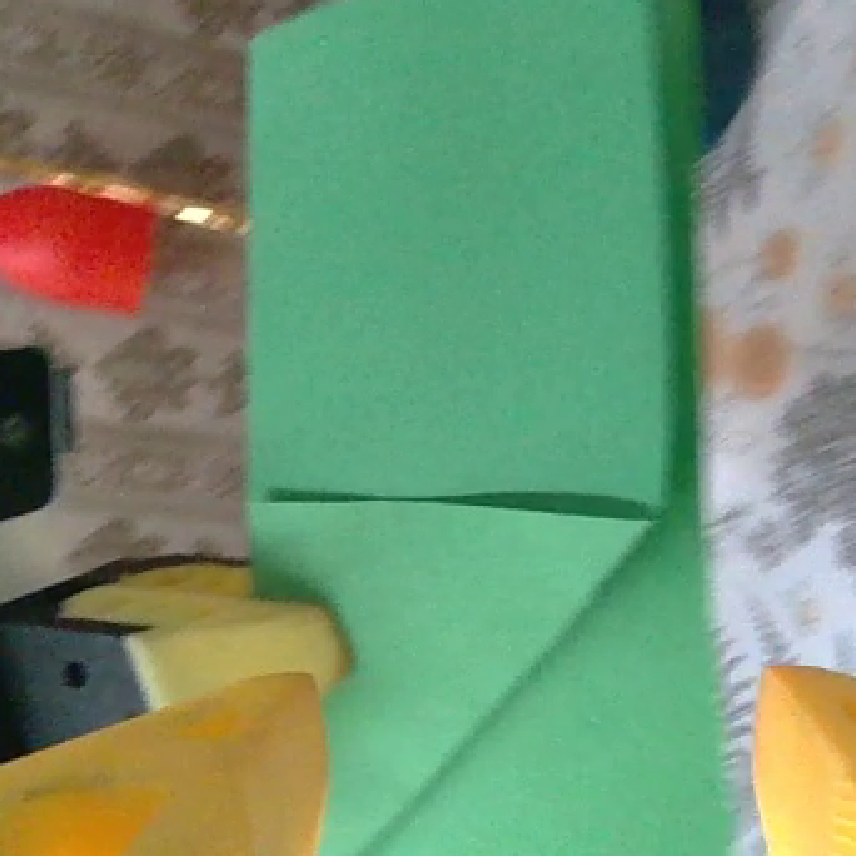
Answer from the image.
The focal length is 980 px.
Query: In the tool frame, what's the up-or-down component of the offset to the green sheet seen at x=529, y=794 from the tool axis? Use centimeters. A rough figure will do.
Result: You need 8 centimetres down.
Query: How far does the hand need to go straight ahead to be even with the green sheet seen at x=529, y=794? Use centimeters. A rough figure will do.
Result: Roughly 6 centimetres ahead of the tips.
